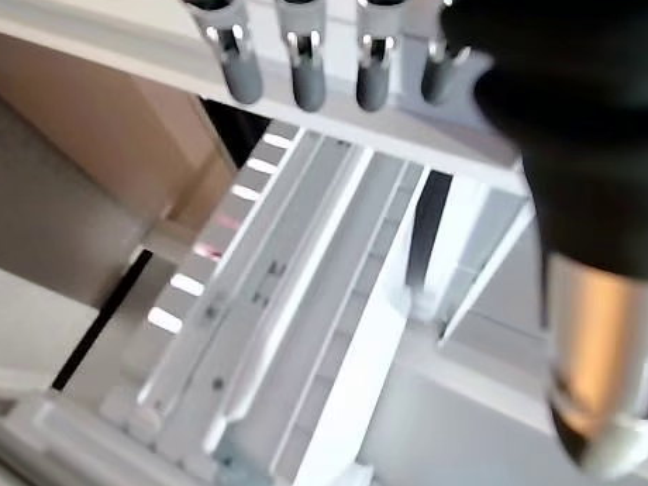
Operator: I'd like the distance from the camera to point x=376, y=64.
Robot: The camera is 6.0 inches from point x=376, y=64.
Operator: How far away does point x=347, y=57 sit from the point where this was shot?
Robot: 8.8 inches from the camera.
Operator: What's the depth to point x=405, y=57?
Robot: 7.8 inches.
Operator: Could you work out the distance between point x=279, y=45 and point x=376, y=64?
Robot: 4.2 inches
